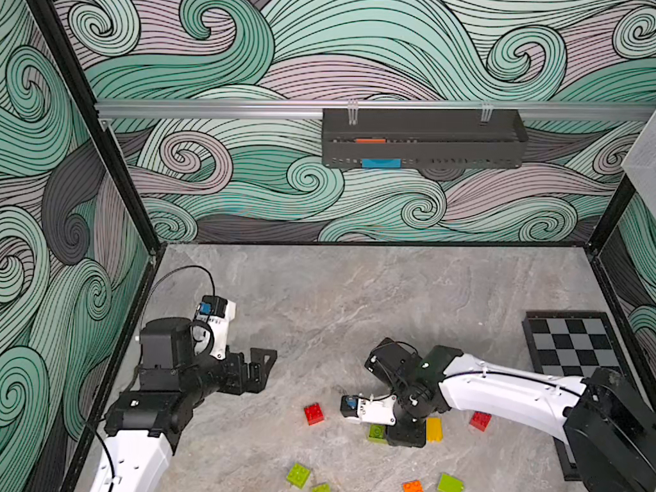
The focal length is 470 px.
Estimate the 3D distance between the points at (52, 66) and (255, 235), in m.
0.56
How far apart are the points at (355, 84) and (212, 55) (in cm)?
28.5
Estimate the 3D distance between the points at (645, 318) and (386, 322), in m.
0.60
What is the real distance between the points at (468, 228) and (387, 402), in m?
0.62
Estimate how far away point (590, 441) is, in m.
0.46
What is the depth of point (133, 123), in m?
1.01
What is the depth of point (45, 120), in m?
0.85
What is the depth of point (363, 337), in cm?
105.0
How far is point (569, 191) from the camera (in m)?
1.17
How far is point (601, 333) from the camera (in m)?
1.01
